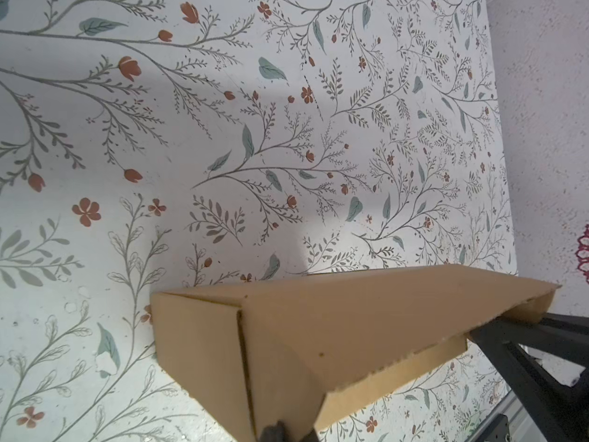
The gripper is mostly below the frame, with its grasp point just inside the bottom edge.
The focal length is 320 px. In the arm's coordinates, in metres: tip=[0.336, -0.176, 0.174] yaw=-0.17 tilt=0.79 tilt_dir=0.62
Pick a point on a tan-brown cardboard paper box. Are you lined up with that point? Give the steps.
Tan-brown cardboard paper box: at (231, 336)
Going straight down, the gripper lands at: (243, 405)
Error right in the picture ≈ -0.004 m
Error up in the picture ≈ 0.025 m
Picture right, in the arm's axes = (cos(yaw), sin(yaw)) = (cos(-0.17), sin(-0.17)) = (0.986, -0.169)
Picture up, in the arm's axes = (-sin(yaw), cos(yaw)) = (0.169, 0.986)
Move = error right · picture right + error up · picture up = -0.004 · (0.986, -0.169) + 0.025 · (0.169, 0.986) = (0.000, 0.025) m
Target = tip + move = (0.336, -0.176) + (0.000, 0.025) = (0.336, -0.151) m
Length of the move = √(0.000² + 0.025²) = 0.025 m
Lined up (within 0.02 m)? 0.025 ≥ 0.02, so no
